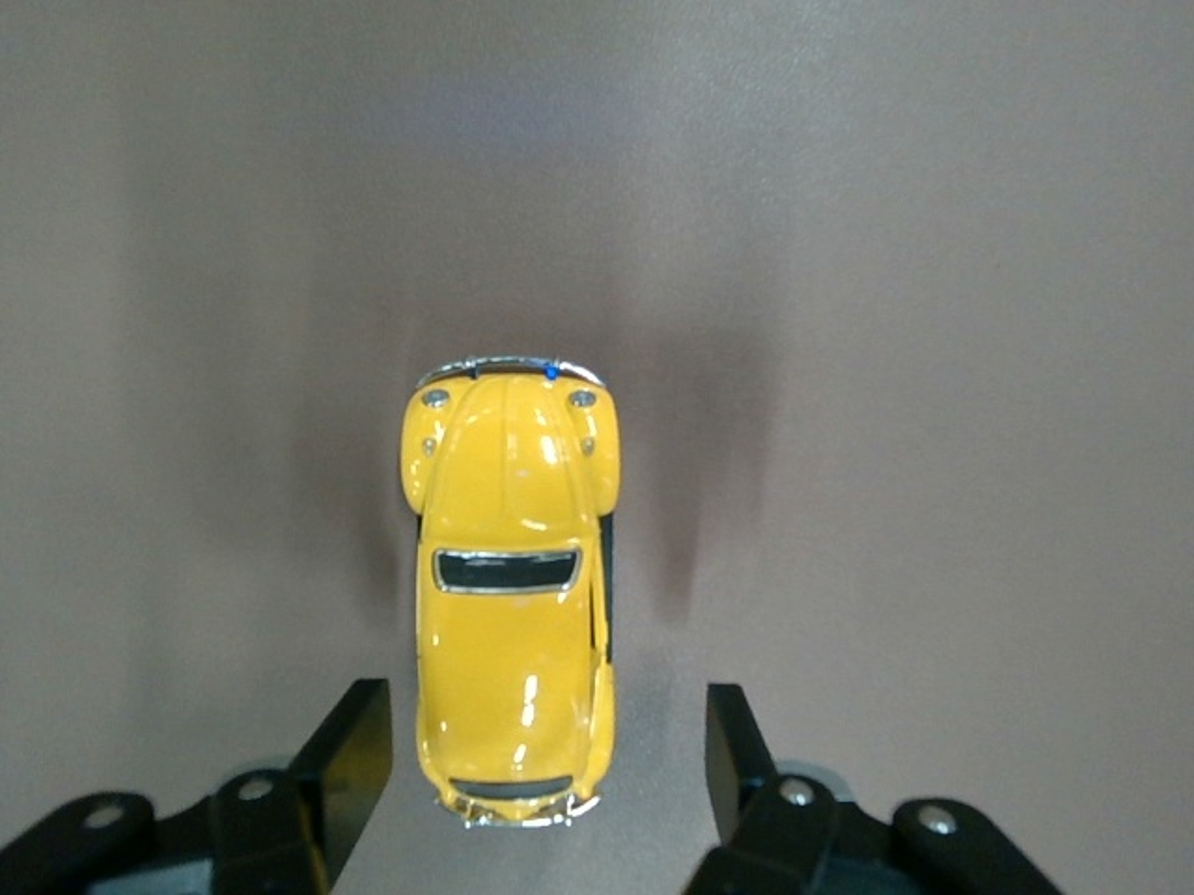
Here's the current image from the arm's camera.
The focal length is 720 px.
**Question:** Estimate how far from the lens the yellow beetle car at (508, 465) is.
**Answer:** Approx. 141 mm.

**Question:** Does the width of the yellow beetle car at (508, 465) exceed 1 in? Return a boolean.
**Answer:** True

